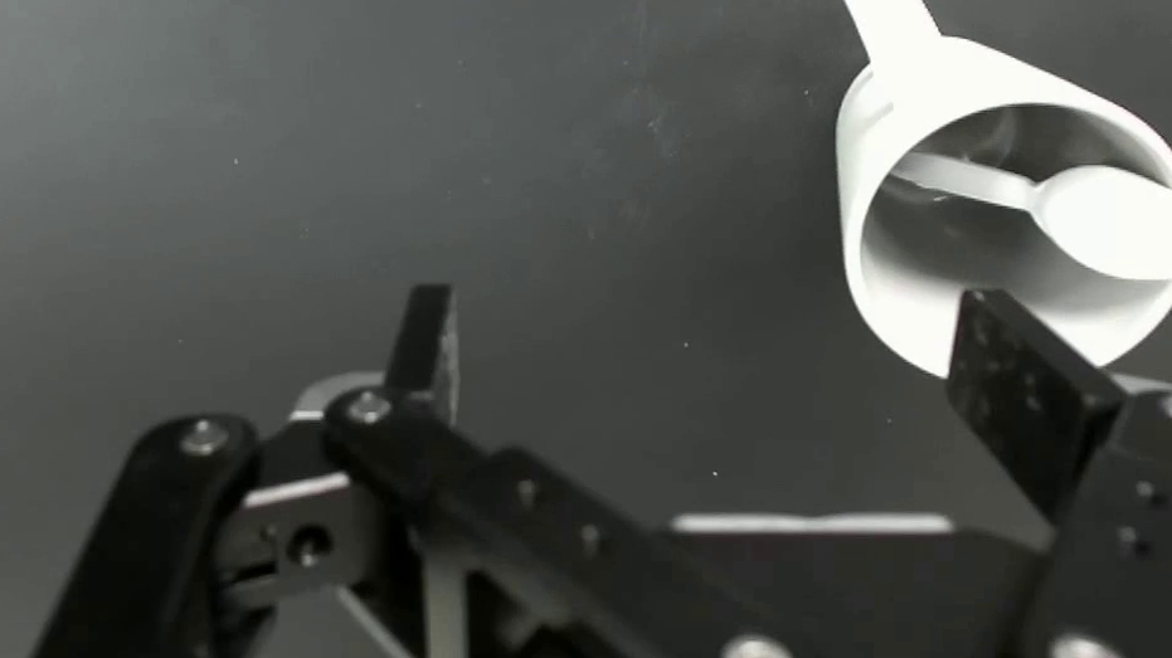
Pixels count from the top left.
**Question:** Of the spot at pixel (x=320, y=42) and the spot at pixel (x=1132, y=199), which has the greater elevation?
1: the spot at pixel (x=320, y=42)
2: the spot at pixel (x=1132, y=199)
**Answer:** 2

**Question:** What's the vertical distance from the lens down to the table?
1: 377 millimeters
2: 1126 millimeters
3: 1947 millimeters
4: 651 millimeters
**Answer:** 1

